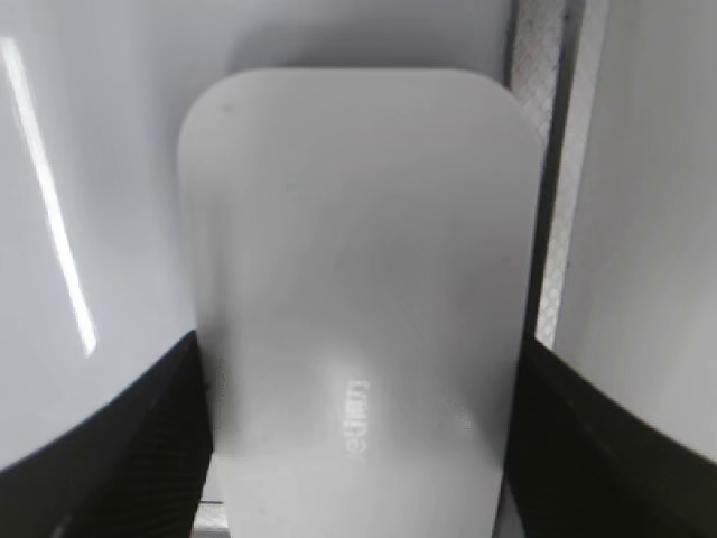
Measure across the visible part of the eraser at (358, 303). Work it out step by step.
Real span ~ 6.2 cm
Edge pixels: (196, 303), (524, 303)
Span in pixels = 524 - 196 = 328 px
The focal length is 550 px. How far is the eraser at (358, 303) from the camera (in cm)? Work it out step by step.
Distance = focal length * real span / span in pixels = 550 * 6.2 / 328 = 10.4 cm
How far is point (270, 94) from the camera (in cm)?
9.4
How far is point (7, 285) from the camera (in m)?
0.14
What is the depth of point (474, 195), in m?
0.10
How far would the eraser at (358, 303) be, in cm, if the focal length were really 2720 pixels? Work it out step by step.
Distance = focal length * real span / span in pixels = 2720 * 6.2 / 328 = 51.4 cm
